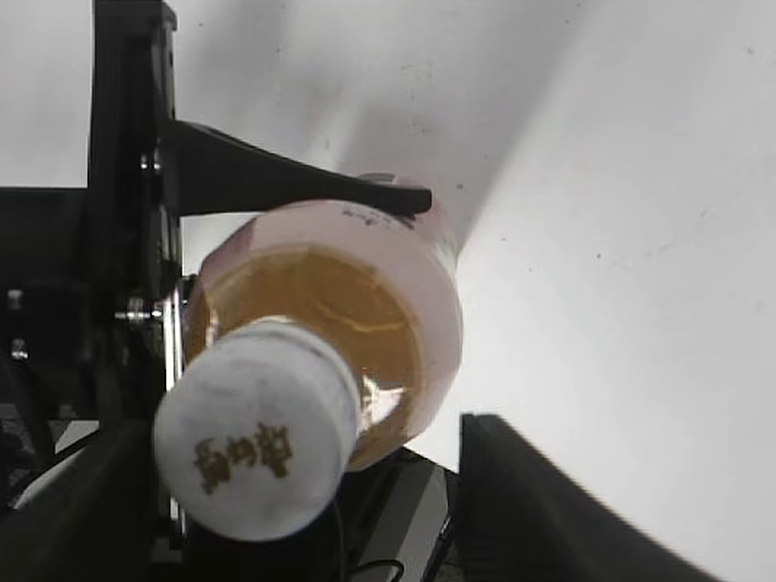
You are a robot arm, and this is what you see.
Calculate the gripper-frame translation, excluding approach, that aligns the gripper with the white cap at pixel <258, 448>. Measure in mm. Answer in a sentence. For the TCP to aim directly at the white cap at pixel <258, 448>, the required in-plane correction is 7 mm left and 14 mm up.
